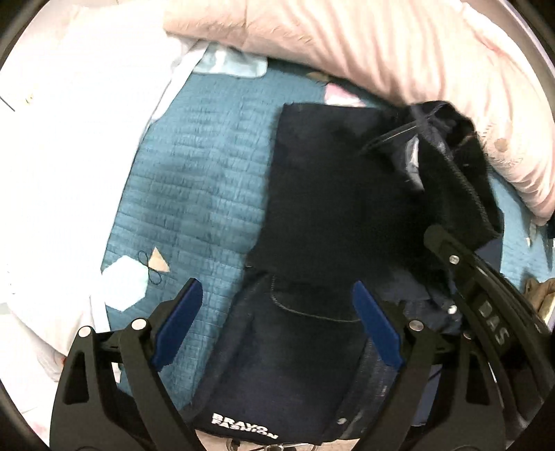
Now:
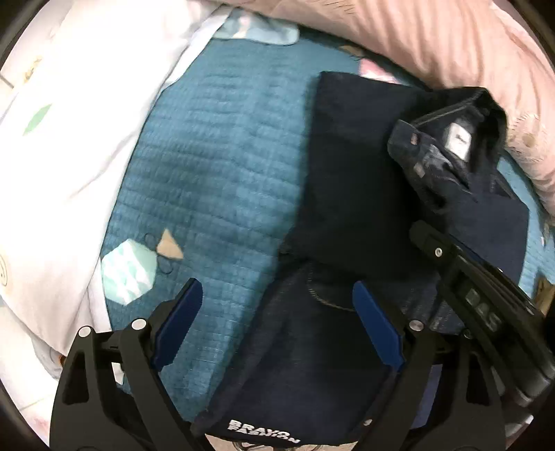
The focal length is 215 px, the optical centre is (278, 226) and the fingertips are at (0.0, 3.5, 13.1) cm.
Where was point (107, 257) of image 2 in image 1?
[106, 270]
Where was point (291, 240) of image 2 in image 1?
[255, 256]
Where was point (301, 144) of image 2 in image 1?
[266, 172]
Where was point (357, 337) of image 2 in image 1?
[317, 339]
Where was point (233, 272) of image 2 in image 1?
[209, 283]
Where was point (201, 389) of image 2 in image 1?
[186, 384]
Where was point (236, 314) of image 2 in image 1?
[213, 317]
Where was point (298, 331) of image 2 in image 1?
[263, 332]
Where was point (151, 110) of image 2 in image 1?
[140, 144]
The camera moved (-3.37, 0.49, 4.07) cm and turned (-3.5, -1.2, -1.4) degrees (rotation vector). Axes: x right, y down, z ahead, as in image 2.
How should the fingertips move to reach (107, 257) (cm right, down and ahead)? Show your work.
Match in image 1: (106, 270)
Lens distortion: too large to triangulate
Depth by eye ≈ 19.5 cm
Right of the camera ≈ -20.7 cm
Down from the camera ≈ 3.7 cm
Offset = (right, down, depth) − fingertips = (-20.7, 3.7, 19.5) − (0.0, 3.5, 13.1) = (-20.7, 0.2, 6.4) cm
Would the fingertips close on that exact spot? no
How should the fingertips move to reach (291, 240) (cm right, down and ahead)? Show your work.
Match in image 1: (255, 256)
Lens distortion: small
Without the rotation = (255, 256) rotated by (3.5, 1.2, 1.4) degrees = (259, 242)
Shift in x = 259 − 291 = -32 px
Pixels from centre = 259 − 278 = -19 px
Depth = (focal length × move right − pixels from centre × move ahead) / shift = (215 × (-3.37) − (-19) × 4.07) / (-32) = (-724.55 − (-77.33)) / (-32) = -647.22 / (-32) = 20.2 cm
Right of the camera = (x − centre x) × depth / focal length = (291 − 278) × 20.2 / 215 = 1.2 cm
Down from the camera = (y − centre y) × depth / focal length = (240 − 226) × 20.2 / 215 = 1.3 cm
Offset = (right, down, depth) − fingertips = (1.2, 1.3, 20.2) − (0.0, 3.5, 13.1) = (1.2, -2.2, 7.1) cm
Would the fingertips close on that exact spot? no
